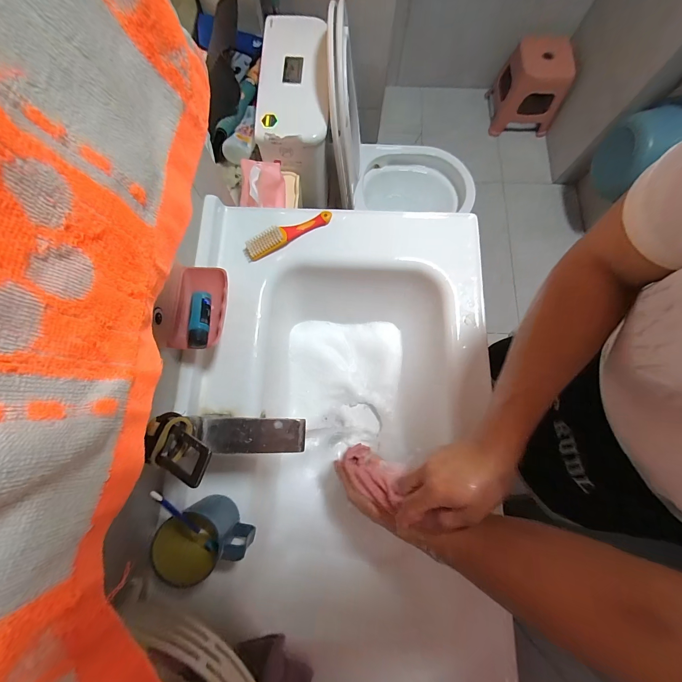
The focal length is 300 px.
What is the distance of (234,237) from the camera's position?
591mm

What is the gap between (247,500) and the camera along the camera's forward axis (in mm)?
533

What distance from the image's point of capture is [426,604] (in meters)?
0.49

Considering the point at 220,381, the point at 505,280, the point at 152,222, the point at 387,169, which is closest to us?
the point at 152,222

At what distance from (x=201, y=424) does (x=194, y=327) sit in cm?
13.7

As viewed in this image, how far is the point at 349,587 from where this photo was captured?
50.0 cm

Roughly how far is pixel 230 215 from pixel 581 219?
1.73m

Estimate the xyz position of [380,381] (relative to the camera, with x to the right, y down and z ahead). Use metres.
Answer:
(0.084, 0.086, 0.637)

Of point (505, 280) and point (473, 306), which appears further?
point (505, 280)

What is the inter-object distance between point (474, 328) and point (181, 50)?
1.644 feet

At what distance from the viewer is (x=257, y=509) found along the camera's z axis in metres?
0.53

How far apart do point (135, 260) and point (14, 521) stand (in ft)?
0.42

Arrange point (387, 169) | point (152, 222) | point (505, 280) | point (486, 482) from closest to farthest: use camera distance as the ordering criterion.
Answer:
point (152, 222) < point (486, 482) < point (387, 169) < point (505, 280)

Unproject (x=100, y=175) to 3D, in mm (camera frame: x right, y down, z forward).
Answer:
(-121, -83, 152)

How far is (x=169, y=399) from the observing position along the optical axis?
46.6cm

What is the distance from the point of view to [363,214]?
0.57 meters

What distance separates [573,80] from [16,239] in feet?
7.39

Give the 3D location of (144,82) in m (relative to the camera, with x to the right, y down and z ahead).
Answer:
(-0.118, -0.155, 0.181)

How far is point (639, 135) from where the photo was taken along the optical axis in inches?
45.18

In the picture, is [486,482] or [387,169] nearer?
[486,482]

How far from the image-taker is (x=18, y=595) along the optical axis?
0.378 feet

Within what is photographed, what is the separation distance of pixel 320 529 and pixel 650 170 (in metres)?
0.64

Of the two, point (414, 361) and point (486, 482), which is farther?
point (414, 361)
